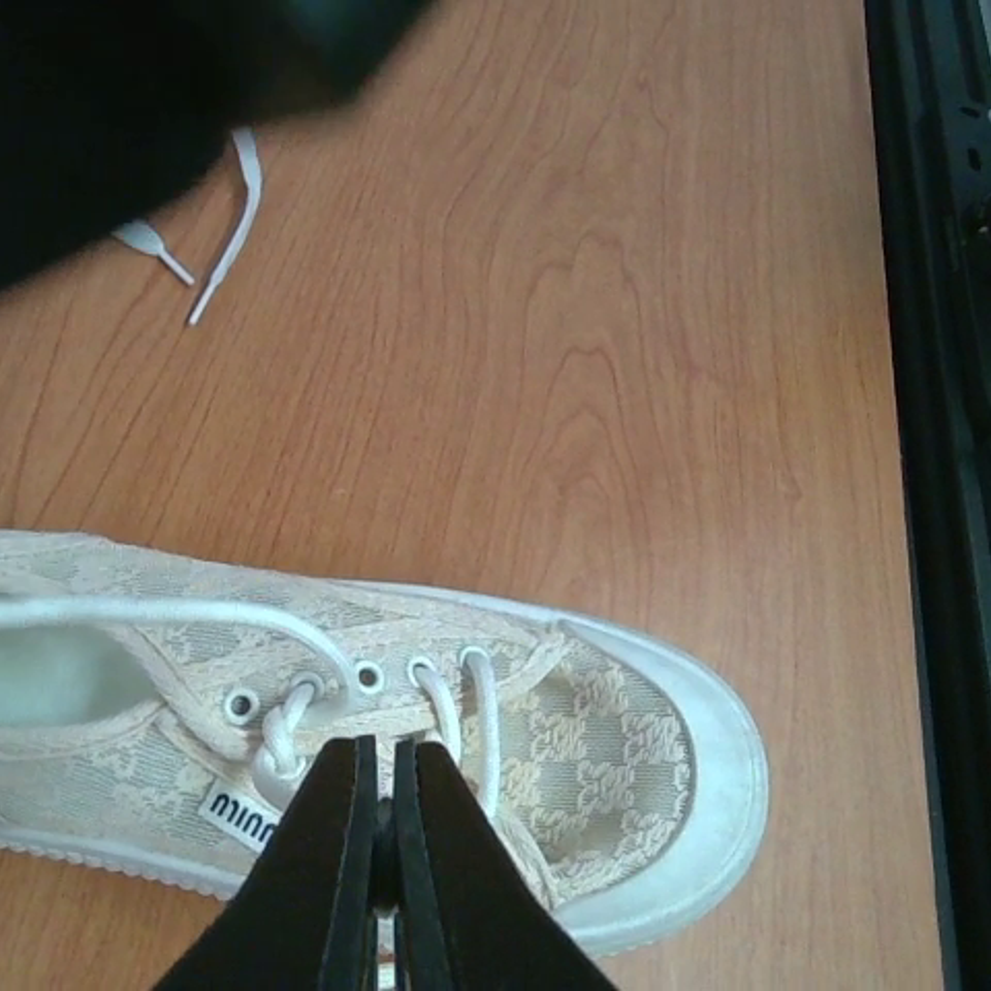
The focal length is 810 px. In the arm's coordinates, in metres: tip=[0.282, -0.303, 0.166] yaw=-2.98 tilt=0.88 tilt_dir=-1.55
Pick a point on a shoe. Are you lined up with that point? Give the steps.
Shoe: at (73, 696)
Spot straight below the gripper: (295, 837)
Error right in the image ~ -0.057 m
Error up in the image ~ 0.029 m
Image right, in the arm's axes = (cos(yaw), sin(yaw)) = (cos(-2.98), sin(-2.98)) = (-0.987, -0.161)
Image up, in the arm's axes = (-sin(yaw), cos(yaw)) = (0.161, -0.987)
Move = error right * image right + error up * image up = -0.057 * (-0.987, -0.161) + 0.029 * (0.161, -0.987) = (0.061, -0.019) m
Target = tip + move = (0.282, -0.303) + (0.061, -0.019) = (0.343, -0.322) m
Distance to move = sqrt(0.061**2 + (-0.019)**2) = 0.064 m
Lined up (within 0.02 m)? 0.064 >= 0.02, so no
